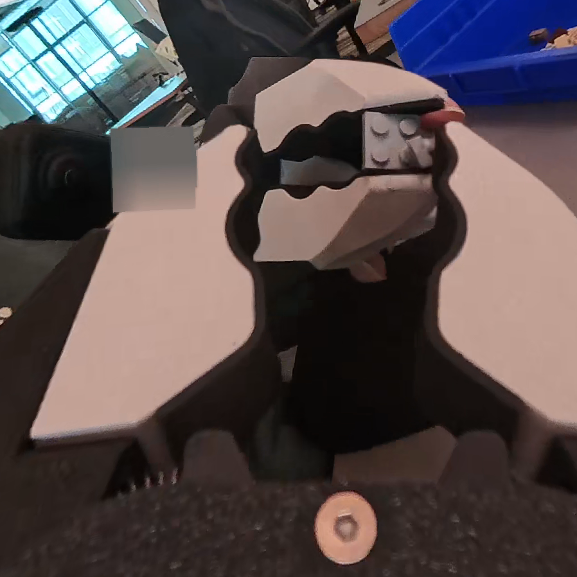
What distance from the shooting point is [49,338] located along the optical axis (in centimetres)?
8.0

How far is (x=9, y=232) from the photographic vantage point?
0.199 metres

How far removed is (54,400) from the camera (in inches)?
2.89

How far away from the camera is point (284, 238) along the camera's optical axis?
0.591 ft

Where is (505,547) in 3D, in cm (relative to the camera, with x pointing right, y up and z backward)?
(2.1, -2.3, -5.4)

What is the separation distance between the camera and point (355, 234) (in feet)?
0.495

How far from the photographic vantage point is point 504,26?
18.79 inches

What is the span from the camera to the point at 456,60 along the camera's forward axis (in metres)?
0.469

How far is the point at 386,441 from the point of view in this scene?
269mm

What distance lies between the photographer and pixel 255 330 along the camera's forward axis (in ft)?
0.255

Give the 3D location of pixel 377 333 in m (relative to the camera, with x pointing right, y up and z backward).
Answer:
(0.051, -0.020, -0.295)

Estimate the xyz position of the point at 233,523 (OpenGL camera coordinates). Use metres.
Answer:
(-0.005, -0.021, -0.058)
